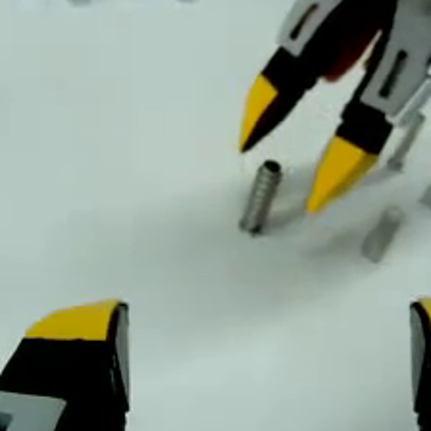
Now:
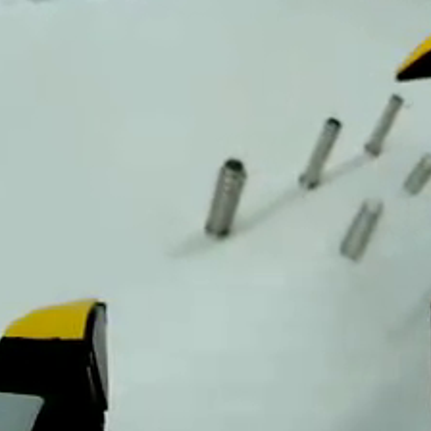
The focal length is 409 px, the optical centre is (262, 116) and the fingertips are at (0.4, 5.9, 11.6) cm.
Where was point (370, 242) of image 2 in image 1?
[390, 249]
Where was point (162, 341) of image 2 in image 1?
[188, 330]
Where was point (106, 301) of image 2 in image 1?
[129, 301]
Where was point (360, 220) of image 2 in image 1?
[381, 227]
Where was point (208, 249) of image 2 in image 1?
[238, 245]
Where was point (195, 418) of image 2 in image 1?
[216, 406]
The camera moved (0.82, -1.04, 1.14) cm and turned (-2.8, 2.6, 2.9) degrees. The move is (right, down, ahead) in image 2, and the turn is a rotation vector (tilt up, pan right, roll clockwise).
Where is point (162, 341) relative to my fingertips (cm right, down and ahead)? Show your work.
Match in image 1: (188, 330)
Lens distortion: too large to triangulate
Estimated depth ≈ 18.1 cm
Right of the camera ≈ -5.1 cm
Down from the camera ≈ 11.5 cm
From the fingertips = (right, down, depth) - fingertips = (-5.1, 11.5, 18.1) - (0.4, 5.9, 11.6) = (-5.5, 5.6, 6.5) cm
Is that point where the fingertips would close? no
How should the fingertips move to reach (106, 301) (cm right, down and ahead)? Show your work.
Match in image 1: (129, 301)
Lens distortion: too large to triangulate
Estimated depth ≈ 19.1 cm
Right of the camera ≈ -8.3 cm
Down from the camera ≈ 9.9 cm
From the fingertips = (right, down, depth) - fingertips = (-8.3, 9.9, 19.1) - (0.4, 5.9, 11.6) = (-8.7, 4.0, 7.5) cm
Is that point where the fingertips would close? no
